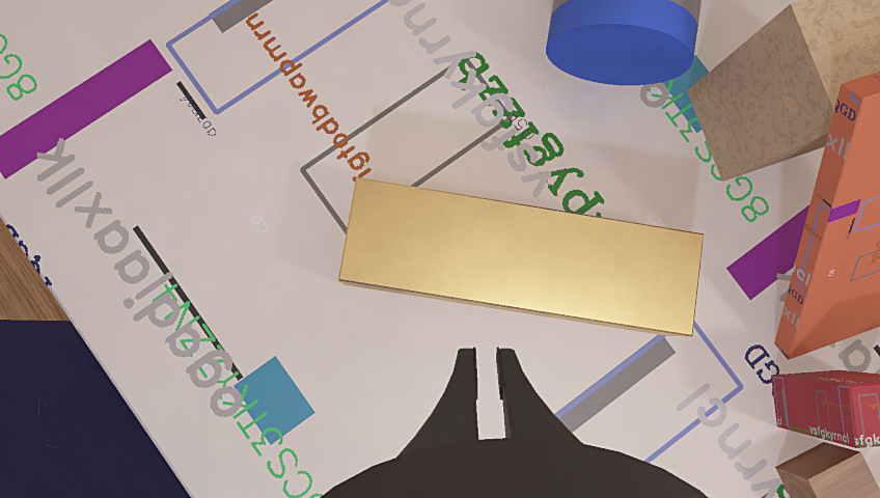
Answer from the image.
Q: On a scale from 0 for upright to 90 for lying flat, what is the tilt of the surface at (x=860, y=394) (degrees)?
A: 90°
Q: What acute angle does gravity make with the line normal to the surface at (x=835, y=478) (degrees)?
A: 0°
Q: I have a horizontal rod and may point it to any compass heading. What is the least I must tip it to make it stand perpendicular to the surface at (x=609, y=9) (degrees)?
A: 67°
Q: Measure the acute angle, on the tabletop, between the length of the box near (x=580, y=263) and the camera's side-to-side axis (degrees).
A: 9°
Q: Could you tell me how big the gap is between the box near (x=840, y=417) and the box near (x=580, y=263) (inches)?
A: 2.2 in
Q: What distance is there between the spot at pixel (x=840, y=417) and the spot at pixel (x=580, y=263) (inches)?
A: 5.0 in
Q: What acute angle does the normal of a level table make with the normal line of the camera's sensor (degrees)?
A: 7°
